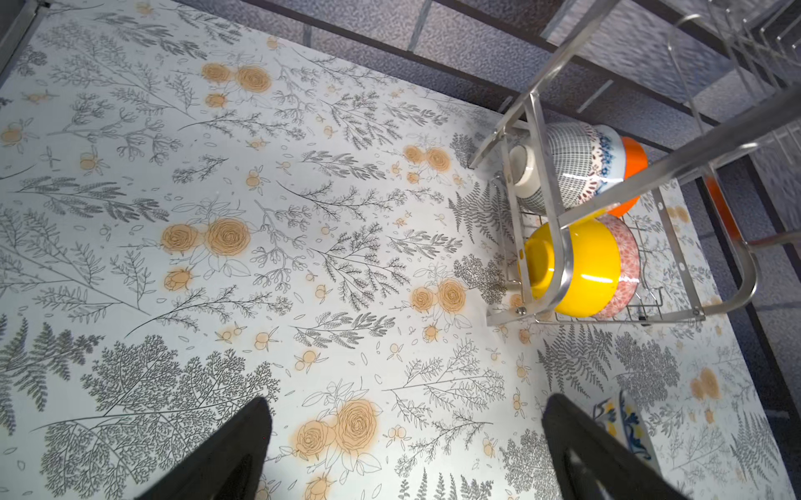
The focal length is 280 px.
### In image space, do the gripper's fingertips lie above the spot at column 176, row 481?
yes

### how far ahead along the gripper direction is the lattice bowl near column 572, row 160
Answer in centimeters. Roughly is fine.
26

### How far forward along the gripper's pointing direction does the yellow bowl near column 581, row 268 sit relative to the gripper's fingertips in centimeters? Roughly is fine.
18

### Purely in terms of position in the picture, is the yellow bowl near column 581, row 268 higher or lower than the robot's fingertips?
higher

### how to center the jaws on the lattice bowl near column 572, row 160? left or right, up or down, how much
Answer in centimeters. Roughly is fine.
right 19 and up 3

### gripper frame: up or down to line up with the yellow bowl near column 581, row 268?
down

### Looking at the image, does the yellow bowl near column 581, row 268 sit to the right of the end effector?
yes

